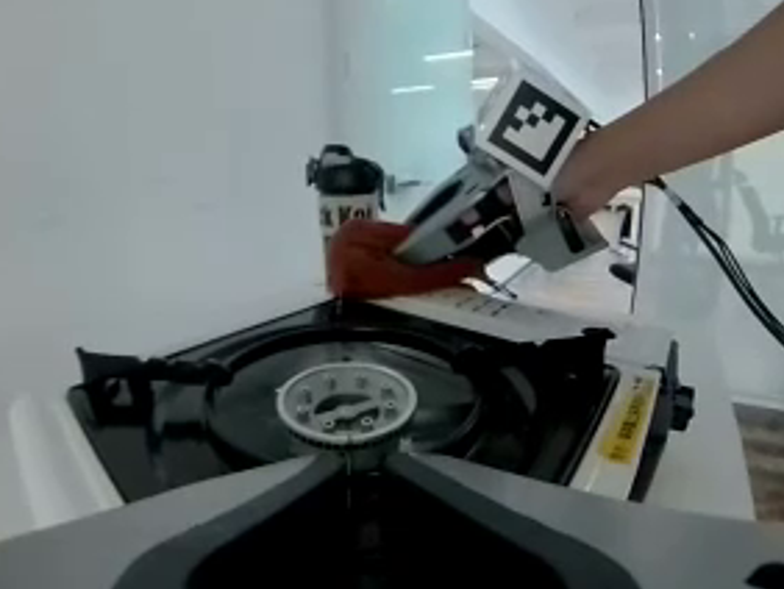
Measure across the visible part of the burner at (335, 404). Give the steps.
Actual size: about 6.5 cm
Edges: (276, 411), (414, 397)
Apparent size = sqrt((414 - 276)^2 + (411 - 397)^2) = 139 px
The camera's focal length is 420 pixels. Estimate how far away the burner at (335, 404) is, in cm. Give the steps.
Depth = focal length * actual size / apparent size = 420 * 6.5 / 139 = 19.6 cm
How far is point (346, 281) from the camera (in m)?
0.357
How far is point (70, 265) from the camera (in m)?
0.778
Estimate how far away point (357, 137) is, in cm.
142.7
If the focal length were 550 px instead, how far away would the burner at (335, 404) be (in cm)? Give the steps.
Depth = focal length * actual size / apparent size = 550 * 6.5 / 139 = 25.7 cm
